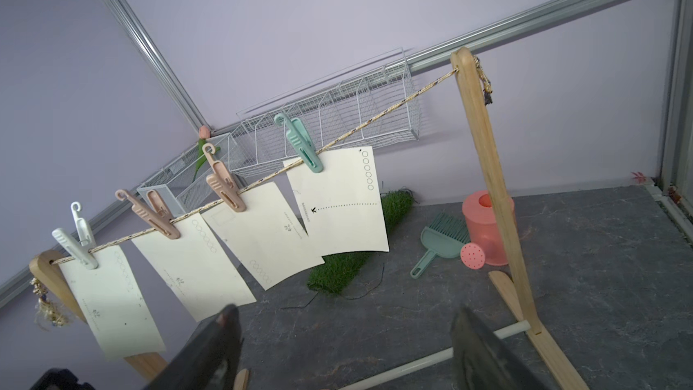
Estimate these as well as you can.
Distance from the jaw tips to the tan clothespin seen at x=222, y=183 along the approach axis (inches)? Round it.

Still 7 inches.

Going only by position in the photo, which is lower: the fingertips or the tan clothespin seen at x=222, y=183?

In the photo, the fingertips appear lower than the tan clothespin seen at x=222, y=183.

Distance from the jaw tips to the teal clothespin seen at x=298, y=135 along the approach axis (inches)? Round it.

Still 8 inches.

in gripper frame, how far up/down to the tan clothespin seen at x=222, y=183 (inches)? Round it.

The gripper's vertical error to the tan clothespin seen at x=222, y=183, expressed in its own frame, is 2 inches down.

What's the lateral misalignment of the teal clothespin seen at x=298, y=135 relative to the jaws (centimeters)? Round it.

Roughly 5 centimeters to the left for the teal clothespin seen at x=298, y=135.

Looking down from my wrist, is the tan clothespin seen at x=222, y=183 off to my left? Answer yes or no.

yes

